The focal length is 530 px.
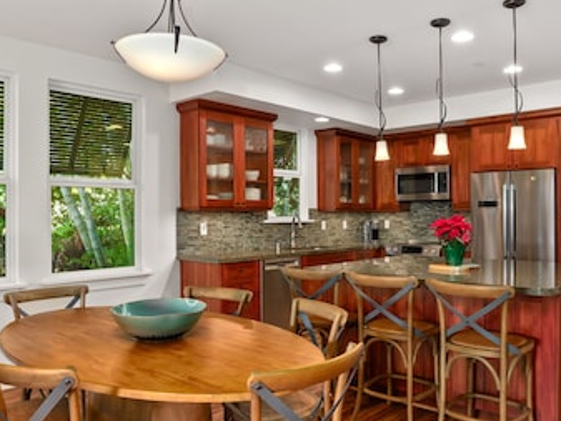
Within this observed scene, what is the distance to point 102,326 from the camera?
250cm

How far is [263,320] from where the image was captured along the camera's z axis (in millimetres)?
5024

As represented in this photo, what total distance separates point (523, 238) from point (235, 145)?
3015mm

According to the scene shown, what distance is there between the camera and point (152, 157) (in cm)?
490

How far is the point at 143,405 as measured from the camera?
6.72ft

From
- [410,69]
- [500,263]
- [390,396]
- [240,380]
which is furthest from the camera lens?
[410,69]

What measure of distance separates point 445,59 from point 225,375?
3.53 metres

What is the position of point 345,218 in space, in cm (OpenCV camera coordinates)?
(86, 11, 685)

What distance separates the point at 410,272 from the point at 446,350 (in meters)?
0.63

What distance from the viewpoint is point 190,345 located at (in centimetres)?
214

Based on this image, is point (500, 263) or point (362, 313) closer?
point (362, 313)

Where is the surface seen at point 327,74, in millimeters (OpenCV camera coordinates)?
(447, -1271, 4916)

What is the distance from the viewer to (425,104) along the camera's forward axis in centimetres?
599

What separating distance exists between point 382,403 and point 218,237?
2.45m

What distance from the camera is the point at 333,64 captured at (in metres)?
4.58

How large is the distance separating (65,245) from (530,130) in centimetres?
449

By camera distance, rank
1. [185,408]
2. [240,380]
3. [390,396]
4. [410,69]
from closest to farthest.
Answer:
[240,380] < [185,408] < [390,396] < [410,69]

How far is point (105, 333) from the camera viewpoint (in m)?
2.37

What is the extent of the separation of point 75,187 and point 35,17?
141 cm

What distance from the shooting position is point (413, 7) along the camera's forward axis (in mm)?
3296

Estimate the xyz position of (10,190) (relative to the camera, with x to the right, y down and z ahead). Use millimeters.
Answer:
(-2010, -147, 4121)

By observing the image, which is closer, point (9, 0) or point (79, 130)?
point (9, 0)
